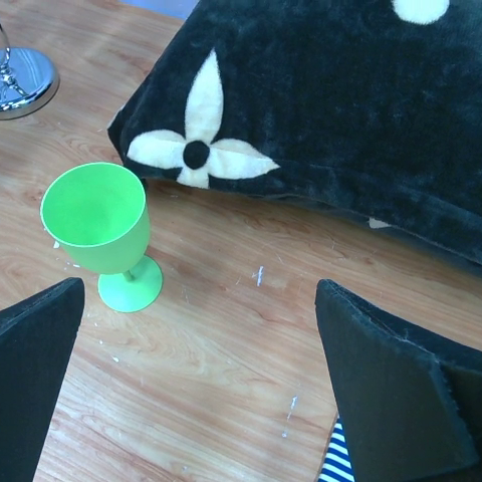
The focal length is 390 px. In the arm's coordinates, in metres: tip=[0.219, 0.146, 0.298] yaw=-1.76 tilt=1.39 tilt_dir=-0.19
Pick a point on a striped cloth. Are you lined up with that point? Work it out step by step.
Striped cloth: at (336, 467)
Going straight down, the gripper lands at: (206, 399)
Gap right in the picture ≈ 0.123 m
Gap up in the picture ≈ -0.062 m
Picture right, in the arm's axes = (cos(yaw), sin(yaw)) = (cos(-1.76), sin(-1.76)) = (-0.188, -0.982)
Picture up, in the arm's axes = (-sin(yaw), cos(yaw)) = (0.982, -0.188)
Move = gap right × picture right + gap up × picture up = 0.123 × (-0.188, -0.982) + (-0.062) × (0.982, -0.188) = (-0.084, -0.109) m
Target = tip + move = (0.219, 0.146) + (-0.084, -0.109) = (0.135, 0.037) m
Distance to move = √((-0.084)² + (-0.109)²) = 0.138 m
Lined up (within 0.02 m)? 0.138 ≥ 0.02, so no
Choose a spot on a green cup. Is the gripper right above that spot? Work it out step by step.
Green cup: at (93, 211)
Going straight down, the gripper lands at: (206, 399)
Gap right in the picture ≈ -0.104 m
Gap up in the picture ≈ 0.145 m
Picture right, in the arm's axes = (cos(yaw), sin(yaw)) = (cos(-1.76), sin(-1.76)) = (-0.188, -0.982)
Picture up, in the arm's axes = (-sin(yaw), cos(yaw)) = (0.982, -0.188)
Move = gap right × picture right + gap up × picture up = -0.104 × (-0.188, -0.982) + 0.145 × (0.982, -0.188) = (0.162, 0.075) m
Target = tip + move = (0.219, 0.146) + (0.162, 0.075) = (0.381, 0.221) m
Distance to move = √(0.162² + 0.075²) = 0.179 m
Lined up (within 0.02 m)? 0.179 ≥ 0.02, so no
